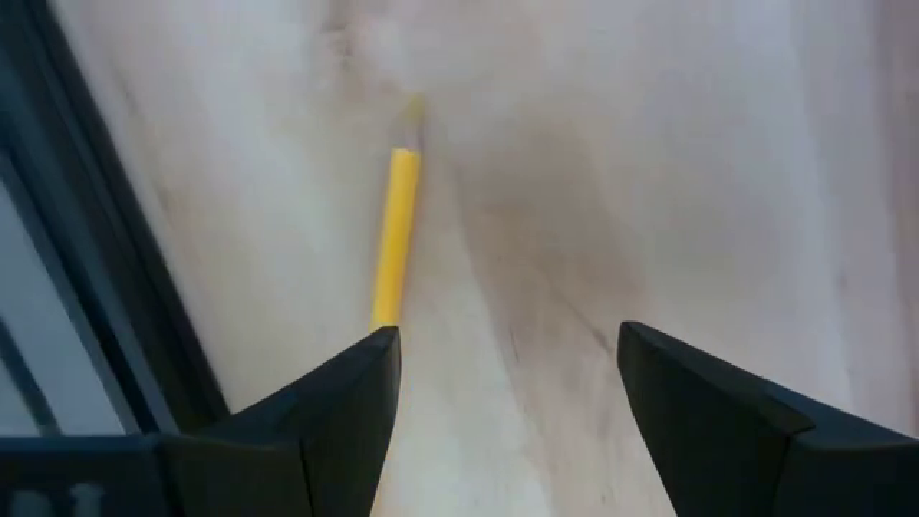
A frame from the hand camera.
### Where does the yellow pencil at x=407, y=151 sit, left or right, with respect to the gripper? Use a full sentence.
From the hand's current position, the yellow pencil at x=407, y=151 is to the left.

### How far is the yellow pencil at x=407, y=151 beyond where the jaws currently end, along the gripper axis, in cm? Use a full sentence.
The approach-axis offset between the TCP and the yellow pencil at x=407, y=151 is 3.0 cm.

